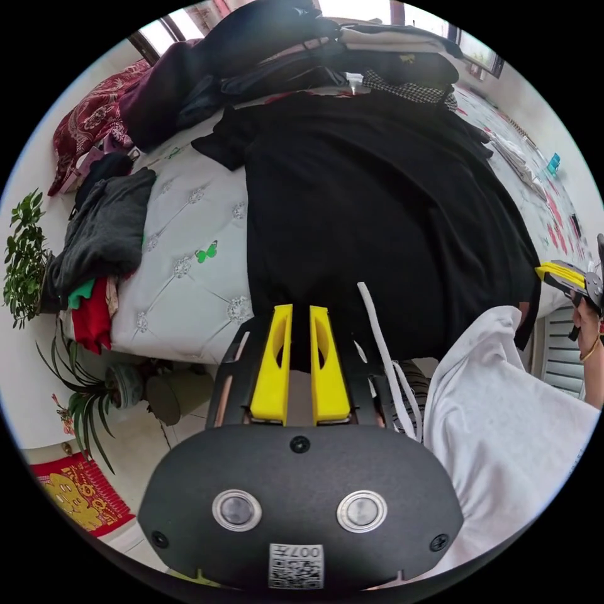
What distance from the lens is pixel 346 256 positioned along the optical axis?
0.592 feet

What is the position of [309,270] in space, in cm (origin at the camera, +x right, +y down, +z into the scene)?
(0.7, -3.8, 18.1)

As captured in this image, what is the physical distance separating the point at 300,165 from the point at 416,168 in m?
0.169

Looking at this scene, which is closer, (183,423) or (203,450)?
(203,450)

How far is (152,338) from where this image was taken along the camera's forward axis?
20.1cm

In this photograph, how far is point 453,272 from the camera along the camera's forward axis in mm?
156

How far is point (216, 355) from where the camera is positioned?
0.194m

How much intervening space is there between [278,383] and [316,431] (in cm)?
2.8

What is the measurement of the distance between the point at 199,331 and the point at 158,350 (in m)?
0.102

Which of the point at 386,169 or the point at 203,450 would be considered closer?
the point at 203,450

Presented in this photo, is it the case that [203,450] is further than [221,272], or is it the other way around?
[221,272]

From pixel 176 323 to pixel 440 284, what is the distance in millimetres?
328

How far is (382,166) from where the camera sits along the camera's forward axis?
0.178m

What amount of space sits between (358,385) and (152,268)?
1.026 feet

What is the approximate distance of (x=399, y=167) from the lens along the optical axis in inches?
6.88

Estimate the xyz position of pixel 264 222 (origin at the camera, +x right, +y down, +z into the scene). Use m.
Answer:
(-0.045, -0.097, 0.188)

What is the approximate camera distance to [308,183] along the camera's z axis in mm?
184

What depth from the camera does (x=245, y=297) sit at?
0.611 ft

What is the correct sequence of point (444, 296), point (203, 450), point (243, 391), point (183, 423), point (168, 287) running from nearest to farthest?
point (203, 450), point (243, 391), point (444, 296), point (168, 287), point (183, 423)

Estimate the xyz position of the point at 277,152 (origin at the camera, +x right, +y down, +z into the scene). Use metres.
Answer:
(-0.037, -0.223, 0.196)

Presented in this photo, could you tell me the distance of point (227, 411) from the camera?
5.8cm

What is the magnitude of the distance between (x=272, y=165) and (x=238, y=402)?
267 mm

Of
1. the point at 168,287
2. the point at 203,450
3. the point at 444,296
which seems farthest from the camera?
the point at 168,287
